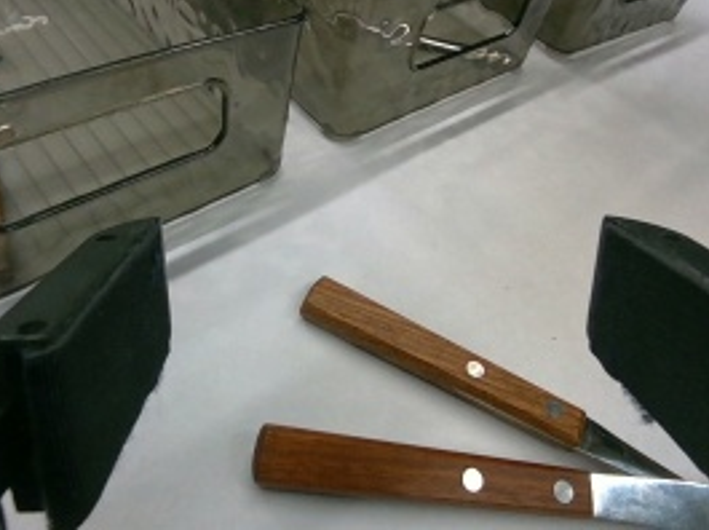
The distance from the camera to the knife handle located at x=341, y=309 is 0.20 m.
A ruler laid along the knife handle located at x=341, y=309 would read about 0.10 m.
